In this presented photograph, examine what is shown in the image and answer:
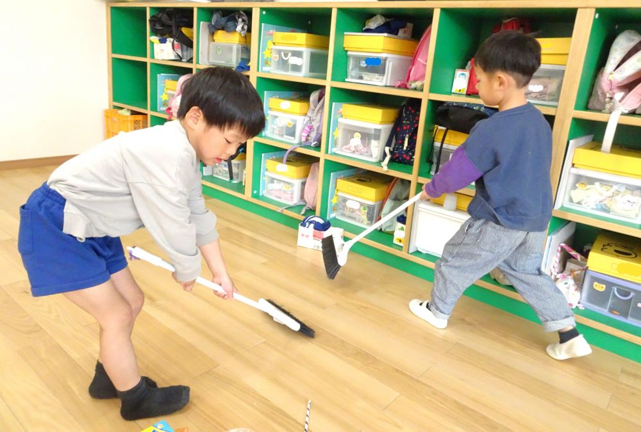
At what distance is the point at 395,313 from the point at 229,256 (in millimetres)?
809

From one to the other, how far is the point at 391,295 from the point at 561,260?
0.68 meters

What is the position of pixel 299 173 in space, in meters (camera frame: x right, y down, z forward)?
(-0.11, -0.23, 2.69)

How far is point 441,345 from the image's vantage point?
65.9 inches

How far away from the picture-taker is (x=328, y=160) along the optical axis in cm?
247

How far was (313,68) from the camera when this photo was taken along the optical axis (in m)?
2.61

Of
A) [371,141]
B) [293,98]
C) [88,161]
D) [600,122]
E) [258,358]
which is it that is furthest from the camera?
[293,98]

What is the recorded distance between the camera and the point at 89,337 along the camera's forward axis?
153 cm

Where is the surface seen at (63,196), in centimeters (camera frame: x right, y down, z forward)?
(-56, -4, 107)

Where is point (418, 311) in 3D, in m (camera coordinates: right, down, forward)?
(0.37, 0.36, 1.86)

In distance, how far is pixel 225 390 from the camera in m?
1.35

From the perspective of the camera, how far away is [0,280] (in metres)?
1.85

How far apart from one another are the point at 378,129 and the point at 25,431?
174cm

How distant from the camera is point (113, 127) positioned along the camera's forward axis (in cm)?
368

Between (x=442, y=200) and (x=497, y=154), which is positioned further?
(x=442, y=200)

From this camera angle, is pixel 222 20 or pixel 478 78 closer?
pixel 478 78

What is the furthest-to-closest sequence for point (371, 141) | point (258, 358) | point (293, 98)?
1. point (293, 98)
2. point (371, 141)
3. point (258, 358)

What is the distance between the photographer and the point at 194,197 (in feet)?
4.11

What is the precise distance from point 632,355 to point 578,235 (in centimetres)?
58

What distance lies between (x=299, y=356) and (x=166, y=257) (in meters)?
0.98

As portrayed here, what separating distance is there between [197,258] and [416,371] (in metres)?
0.79

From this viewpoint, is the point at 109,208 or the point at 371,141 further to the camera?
the point at 371,141

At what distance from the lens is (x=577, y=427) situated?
53.0 inches
